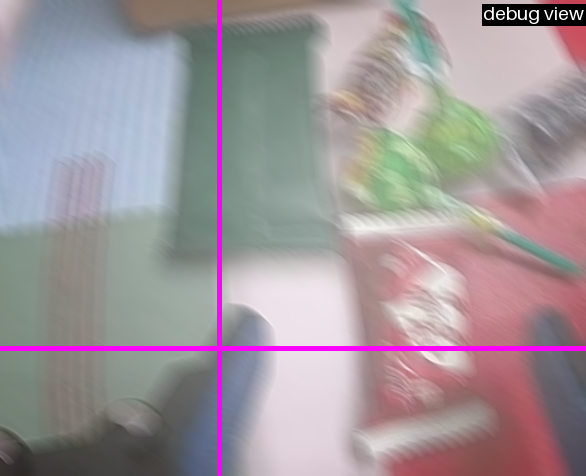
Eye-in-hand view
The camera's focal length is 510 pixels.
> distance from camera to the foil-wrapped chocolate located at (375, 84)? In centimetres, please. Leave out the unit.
15.8
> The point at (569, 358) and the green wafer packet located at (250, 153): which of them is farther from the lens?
green wafer packet located at (250, 153)
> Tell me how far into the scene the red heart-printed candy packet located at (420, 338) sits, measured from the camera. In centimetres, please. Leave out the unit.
11.9
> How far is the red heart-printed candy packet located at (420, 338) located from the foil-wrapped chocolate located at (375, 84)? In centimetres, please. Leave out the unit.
8.4
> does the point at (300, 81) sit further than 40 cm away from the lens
No
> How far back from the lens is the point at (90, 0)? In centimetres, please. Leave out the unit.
21.5
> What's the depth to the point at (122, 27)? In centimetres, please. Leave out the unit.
20.2
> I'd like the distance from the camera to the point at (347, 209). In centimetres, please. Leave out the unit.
15.5
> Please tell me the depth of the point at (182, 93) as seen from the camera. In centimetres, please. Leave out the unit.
17.3
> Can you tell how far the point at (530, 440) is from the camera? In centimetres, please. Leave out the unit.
12.1
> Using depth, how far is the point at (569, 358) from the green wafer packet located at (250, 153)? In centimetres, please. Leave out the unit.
10.8
